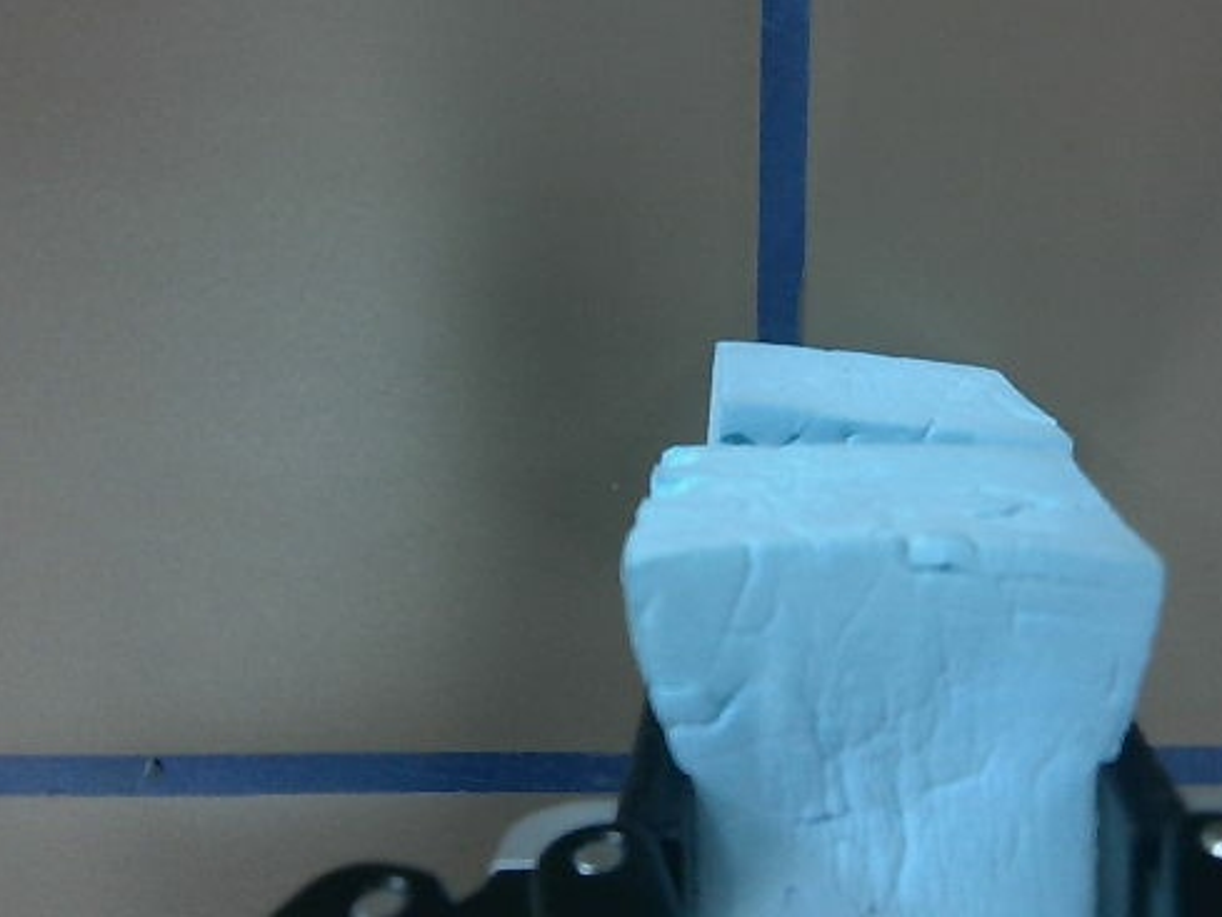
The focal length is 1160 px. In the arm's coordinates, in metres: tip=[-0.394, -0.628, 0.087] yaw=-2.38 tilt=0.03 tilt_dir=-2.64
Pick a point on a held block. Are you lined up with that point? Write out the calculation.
Held block: at (893, 678)
Where the gripper would land: (876, 737)
Gap right in the image ≈ 0.000 m
Gap up in the image ≈ 0.015 m
Image right, in the arm's axes = (cos(yaw), sin(yaw)) = (cos(-2.38), sin(-2.38)) = (-0.724, -0.690)
Image up, in the arm's axes = (-sin(yaw), cos(yaw)) = (0.690, -0.724)
Move = gap right * image right + gap up * image up = 0.000 * (-0.724, -0.690) + 0.015 * (0.690, -0.724) = (0.010, -0.011) m
Target = tip + move = (-0.394, -0.628) + (0.010, -0.011) = (-0.384, -0.639) m
Length of the move = sqrt(0.010^2 + (-0.011)^2) = 0.015 m
Lined up (within 0.02 m)? 0.015 < 0.02, so yes
